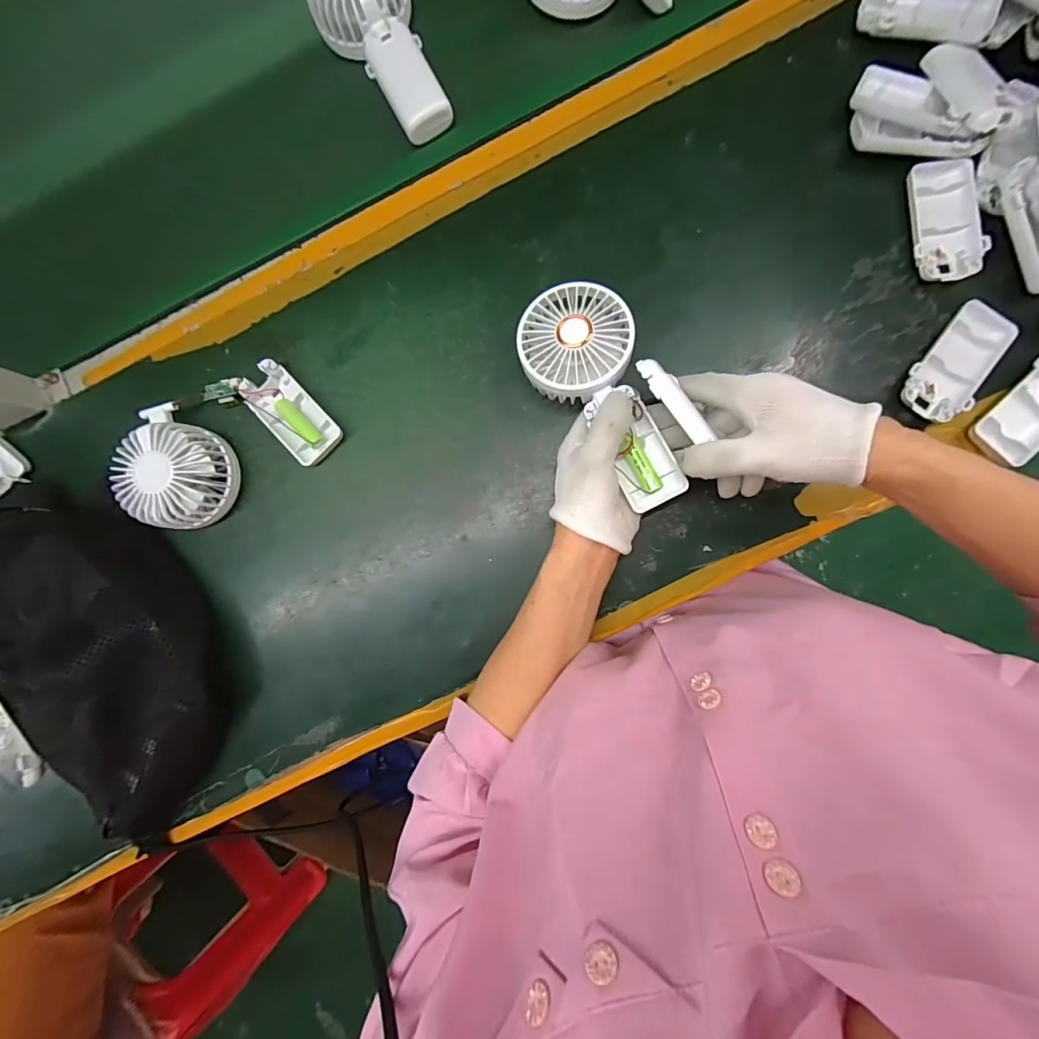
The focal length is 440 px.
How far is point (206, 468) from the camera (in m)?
0.35
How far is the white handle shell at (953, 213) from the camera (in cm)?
35.5
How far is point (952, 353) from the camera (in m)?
0.34
